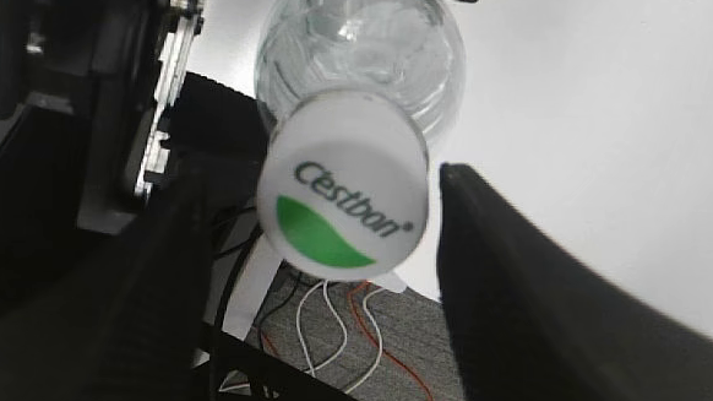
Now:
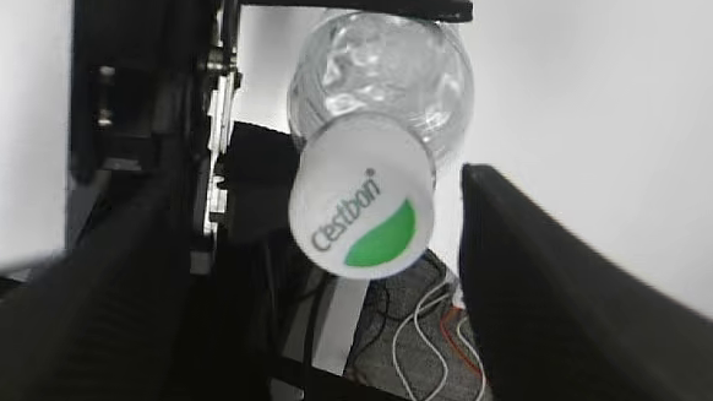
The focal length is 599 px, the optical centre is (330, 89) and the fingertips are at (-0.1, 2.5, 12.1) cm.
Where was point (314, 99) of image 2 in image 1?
[287, 61]
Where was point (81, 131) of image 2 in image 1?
[4, 56]
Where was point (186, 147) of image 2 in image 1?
[130, 94]
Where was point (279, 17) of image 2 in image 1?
out of view
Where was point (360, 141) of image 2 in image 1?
[349, 125]
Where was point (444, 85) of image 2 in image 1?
[437, 67]
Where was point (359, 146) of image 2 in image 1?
[348, 131]
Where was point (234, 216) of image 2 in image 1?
[175, 180]
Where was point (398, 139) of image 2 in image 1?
[391, 126]
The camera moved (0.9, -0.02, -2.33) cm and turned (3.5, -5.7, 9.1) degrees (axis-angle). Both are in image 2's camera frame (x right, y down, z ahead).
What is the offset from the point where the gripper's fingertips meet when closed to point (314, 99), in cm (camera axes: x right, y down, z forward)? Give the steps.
Match in image 1: (287, 61)
Lens distortion: small
Corrected for the turn = (287, 61) rotated by (-3.5, 5.7, -9.1) degrees = (345, 100)
Parallax in x = 345 − 314 = 31 px
Pixels from centre = 345 − 330 = 15 px
Depth = (focal length × move right − pixels from centre × move ahead) / parallax = (599 × 0.9 − 15 × (-2.33)) / 31 = (539.1 − (-34.95)) / 31 = 574.05 / 31 = 18.5 cm
Right of the camera = (x − centre x) × depth / focal length = (314 − 330) × 18.5 / 599 = -0.5 cm
Down from the camera = (y − centre y) × depth / focal length = (99 − 89) × 18.5 / 599 = 0.3 cm
From the fingertips = (right, down, depth) − fingertips = (-0.5, 0.3, 18.5) − (-0.1, 2.5, 12.1) = (-0.4, -2.2, 6.4) cm
If I closed now, would that point be between the fingertips? no
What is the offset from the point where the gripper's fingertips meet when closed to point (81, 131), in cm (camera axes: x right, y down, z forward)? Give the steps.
Match in image 1: (4, 56)
Lens distortion: small
Corrected for the turn = (4, 56) rotated by (-3.5, 5.7, -9.1) degrees = (79, 138)
Parallax in y = 138 − 131 = 7 px, too small to triangulate
Depth ≈ 16.5 cm
Right of the camera = (x − centre x) × depth / focal length = (81 − 330) × 16.5 / 599 = -6.9 cm
Down from the camera = (y − centre y) × depth / focal length = (131 − 89) × 16.5 / 599 = 1.2 cm
From the fingertips = (right, down, depth) − fingertips = (-6.9, 1.2, 16.5) − (-0.1, 2.5, 12.1) = (-6.8, -1.3, 4.4) cm
If I closed now, would that point be between the fingertips? no
